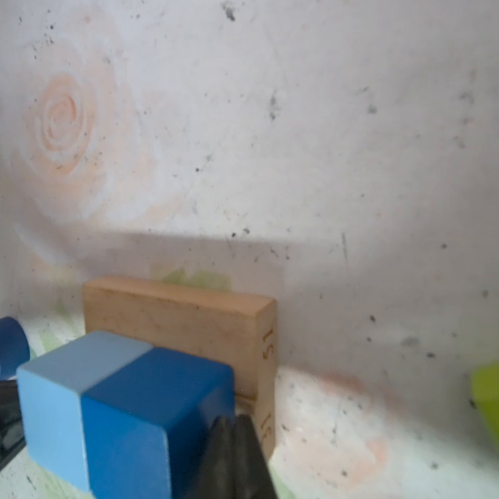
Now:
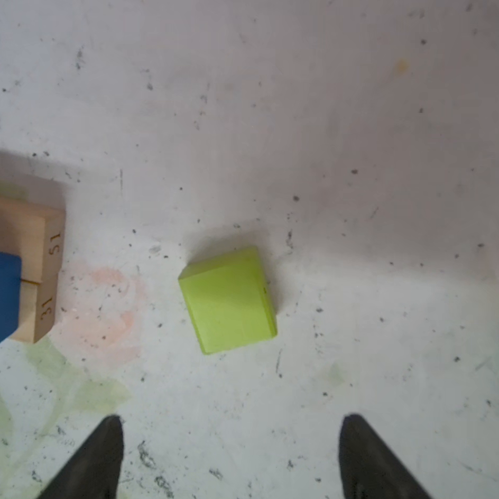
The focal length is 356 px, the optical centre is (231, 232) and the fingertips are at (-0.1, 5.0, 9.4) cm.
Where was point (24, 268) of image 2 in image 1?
[237, 379]
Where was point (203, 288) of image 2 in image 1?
out of view
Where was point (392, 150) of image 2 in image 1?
out of view
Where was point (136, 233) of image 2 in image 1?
[376, 322]
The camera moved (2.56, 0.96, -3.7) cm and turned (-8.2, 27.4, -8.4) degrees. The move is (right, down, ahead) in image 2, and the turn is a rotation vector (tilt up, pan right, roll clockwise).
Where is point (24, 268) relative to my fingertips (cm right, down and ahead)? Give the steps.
Same point in image 1: (237, 379)
Lens distortion: small, but non-square pixels can throw off triangulation
Estimated depth ≈ 13.4 cm
Right of the camera ≈ -7.8 cm
Down from the camera ≈ 1.2 cm
From the fingertips = (right, down, depth) - fingertips = (-7.8, 1.2, 13.4) - (-0.1, 5.0, 9.4) = (-7.7, -3.8, 4.0) cm
Between the fingers? no
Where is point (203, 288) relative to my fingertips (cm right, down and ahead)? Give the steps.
Same point in image 1: out of view, so can't triangulate
Estimated depth ≈ 13.0 cm
Right of the camera = (x - centre x) × depth / focal length = (203 - 231) × 13.0 / 356 = -1.0 cm
Down from the camera = (y - centre y) × depth / focal length = (288 - 232) × 13.0 / 356 = 2.0 cm
From the fingertips = (right, down, depth) - fingertips = (-1.0, 2.0, 13.0) - (-0.1, 5.0, 9.4) = (-0.9, -3.0, 3.6) cm
Between the fingers? no
